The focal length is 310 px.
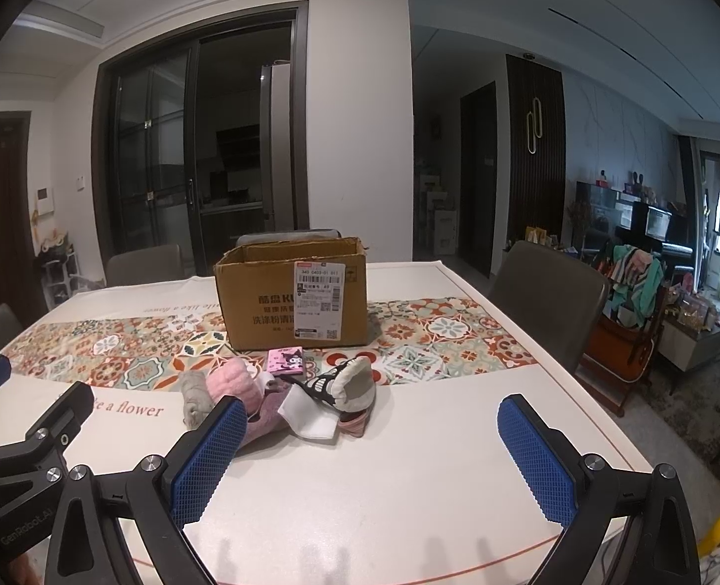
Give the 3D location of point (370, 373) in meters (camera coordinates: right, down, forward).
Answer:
(0.013, 0.099, 0.367)

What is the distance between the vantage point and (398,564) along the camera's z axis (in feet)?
0.551

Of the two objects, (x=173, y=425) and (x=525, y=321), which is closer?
(x=173, y=425)

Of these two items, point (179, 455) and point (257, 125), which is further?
point (257, 125)

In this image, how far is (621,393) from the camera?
1.046 m

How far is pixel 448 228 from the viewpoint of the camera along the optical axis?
3638 millimetres

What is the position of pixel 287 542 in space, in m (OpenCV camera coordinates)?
(-0.064, 0.207, 0.187)

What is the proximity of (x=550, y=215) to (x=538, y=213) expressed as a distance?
15.3cm

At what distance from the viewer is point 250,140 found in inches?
128.15

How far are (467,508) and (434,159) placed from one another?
4250 millimetres

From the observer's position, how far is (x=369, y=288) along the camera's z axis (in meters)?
0.732

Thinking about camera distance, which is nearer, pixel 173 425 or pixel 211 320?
pixel 173 425

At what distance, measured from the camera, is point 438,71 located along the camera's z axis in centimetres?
283.5

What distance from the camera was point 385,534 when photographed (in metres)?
0.197

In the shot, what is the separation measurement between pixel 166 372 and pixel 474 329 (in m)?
0.536

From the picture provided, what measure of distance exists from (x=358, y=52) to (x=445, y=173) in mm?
2656

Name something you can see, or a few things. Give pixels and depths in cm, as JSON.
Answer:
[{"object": "white cloth", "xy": [312, 418], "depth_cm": 31.6}, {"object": "grey floral pouch", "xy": [194, 396], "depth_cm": 25.8}, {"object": "open cardboard box", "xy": [295, 296], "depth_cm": 44.5}, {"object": "small pink packet", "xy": [285, 360], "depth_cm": 40.2}]

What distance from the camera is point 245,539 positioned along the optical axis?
0.605 feet
